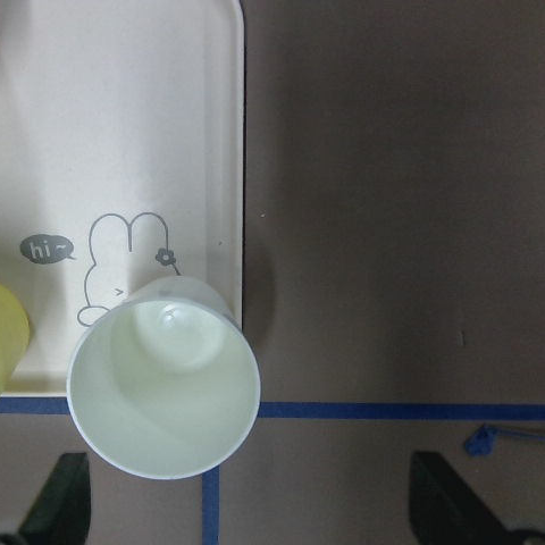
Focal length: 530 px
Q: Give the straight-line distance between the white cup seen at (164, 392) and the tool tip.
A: 11.3 cm
